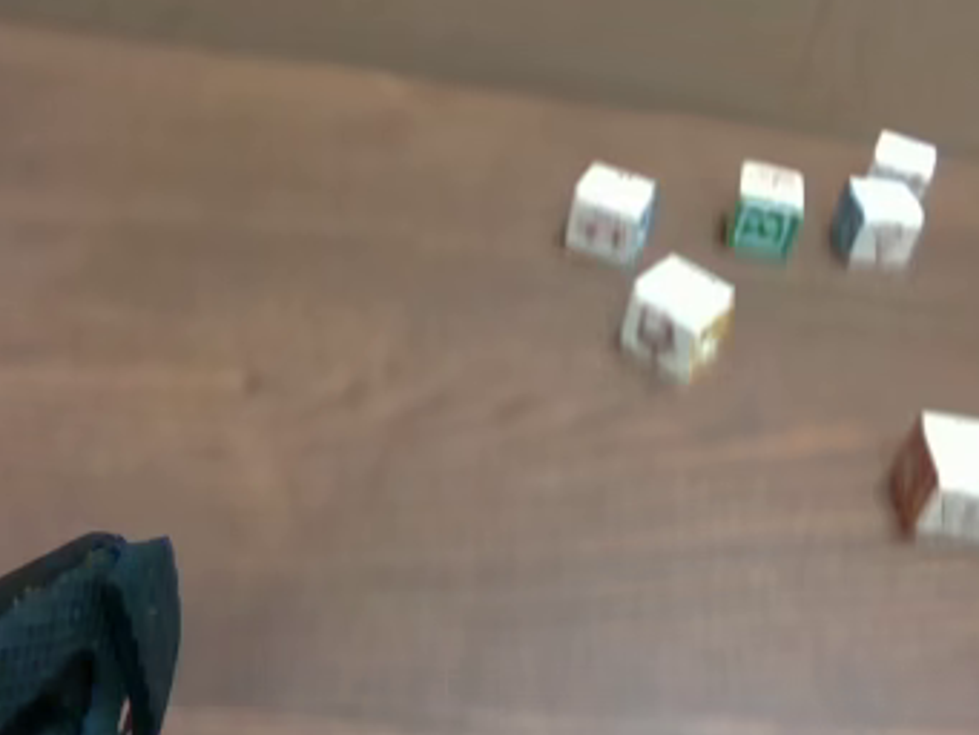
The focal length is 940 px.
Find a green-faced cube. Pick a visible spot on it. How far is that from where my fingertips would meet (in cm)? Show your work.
Where the fingertips would meet: at (590, 590), depth ≈ 9.5 cm
Green-faced cube: at (765, 219), depth ≈ 42.7 cm
Ahead = object depth - fingertip depth = 42.7 - 9.5 = 33.2 cm
Right of the fingertips ≈ 7.6 cm
Down from the fingertips ≈ -5.3 cm
Total distance = √(ahead² + right² + down²) = √(33.2² + 7.6² + (-5.3)²) = 34.5 cm
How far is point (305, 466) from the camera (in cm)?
29.4
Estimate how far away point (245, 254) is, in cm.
37.8
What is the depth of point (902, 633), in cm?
27.8
